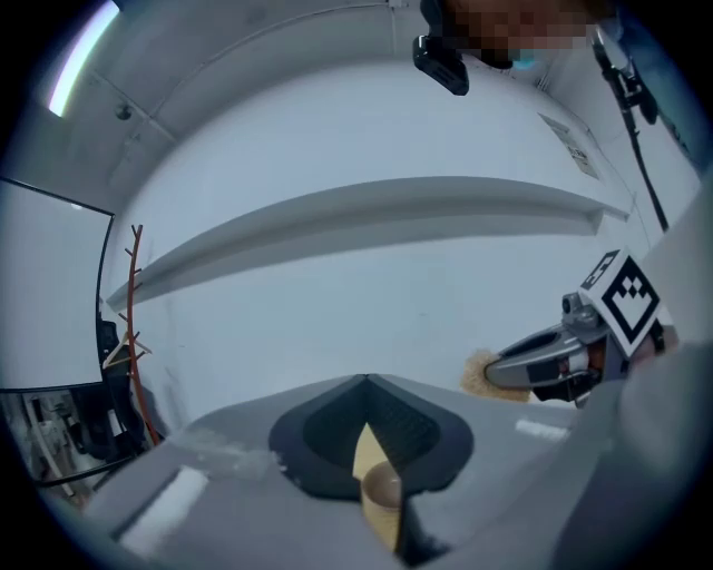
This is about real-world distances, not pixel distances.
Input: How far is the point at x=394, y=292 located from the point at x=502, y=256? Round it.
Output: Best guess: 0.43 m.
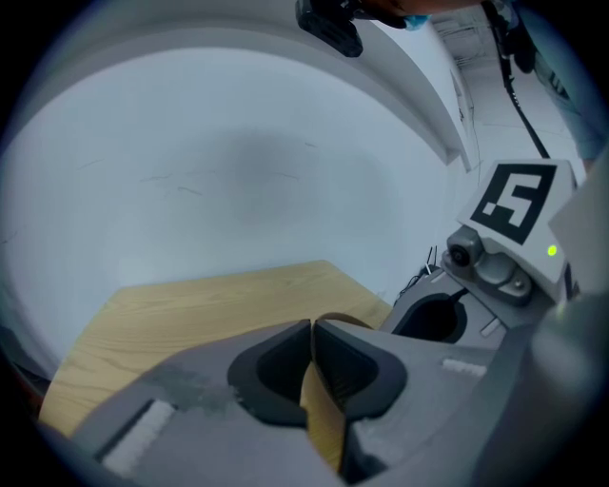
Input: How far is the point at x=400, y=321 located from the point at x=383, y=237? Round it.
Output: Best guess: 0.51 m.
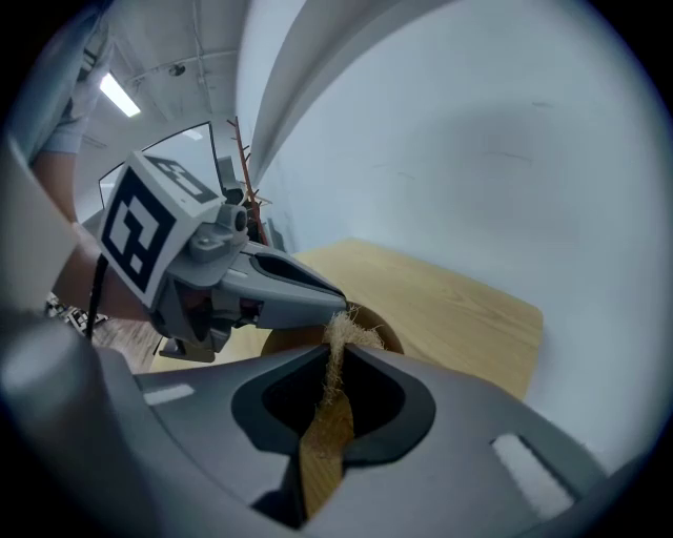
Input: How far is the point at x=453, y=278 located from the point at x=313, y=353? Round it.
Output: Best guess: 0.31 m.
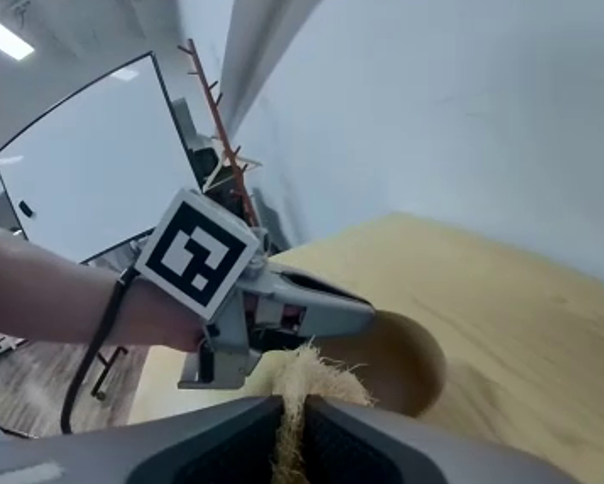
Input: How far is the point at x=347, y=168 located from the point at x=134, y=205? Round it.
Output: Best guess: 1.13 m.
